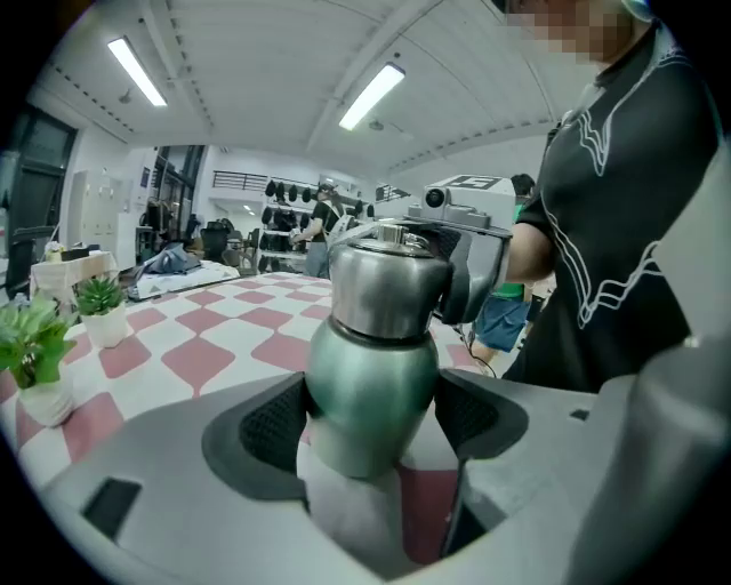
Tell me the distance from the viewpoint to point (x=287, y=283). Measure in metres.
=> About 0.500m.
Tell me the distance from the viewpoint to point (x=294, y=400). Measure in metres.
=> About 0.087m.
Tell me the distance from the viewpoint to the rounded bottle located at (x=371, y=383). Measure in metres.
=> About 0.078m.
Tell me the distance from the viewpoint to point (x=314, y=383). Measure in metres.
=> About 0.088m.
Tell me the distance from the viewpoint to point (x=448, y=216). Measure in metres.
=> About 0.140m.
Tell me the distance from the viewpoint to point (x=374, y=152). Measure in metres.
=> About 2.903m.
